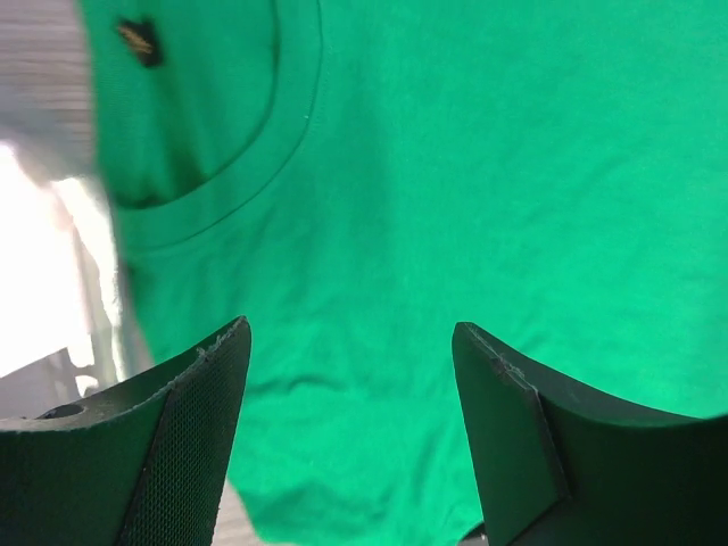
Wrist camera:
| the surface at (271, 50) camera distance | 0.191 m |
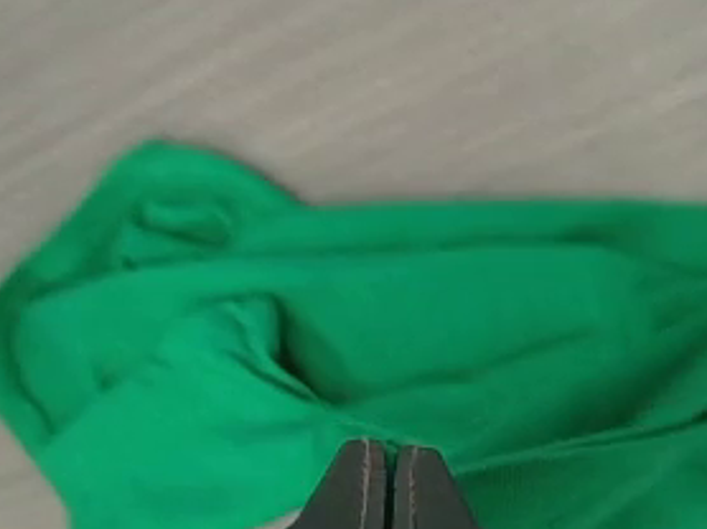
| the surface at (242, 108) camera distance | 0.461 m |
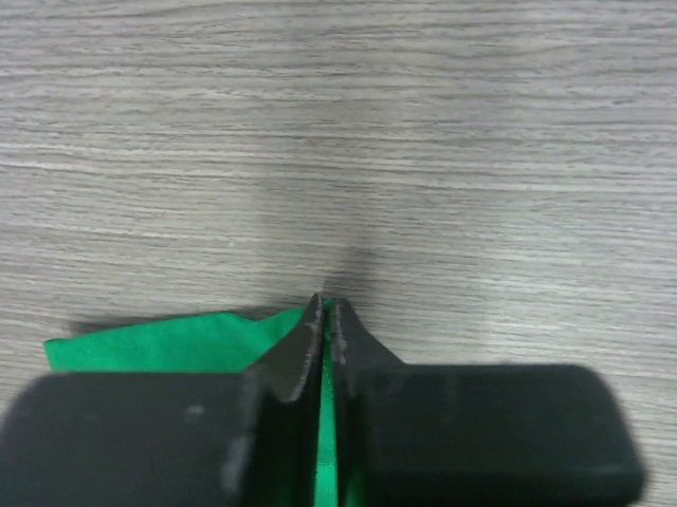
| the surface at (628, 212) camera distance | 0.128 m |
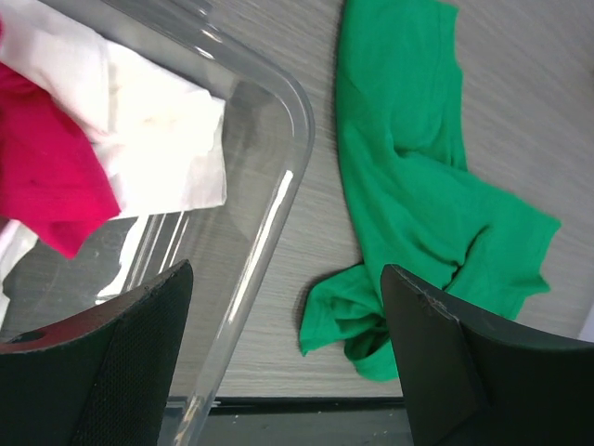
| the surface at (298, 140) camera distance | 0.239 m |
